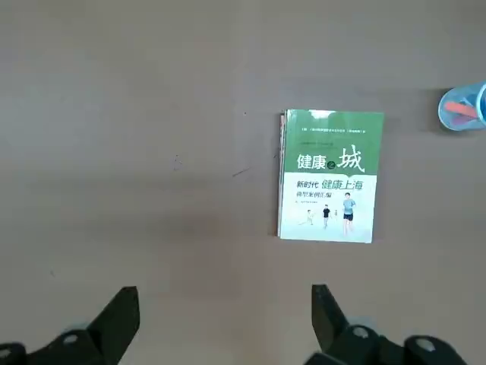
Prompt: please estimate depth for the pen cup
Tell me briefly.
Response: About 53.3 cm from the camera.

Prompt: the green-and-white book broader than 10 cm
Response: yes

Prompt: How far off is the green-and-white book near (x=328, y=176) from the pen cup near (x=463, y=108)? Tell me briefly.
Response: Around 27.6 cm.

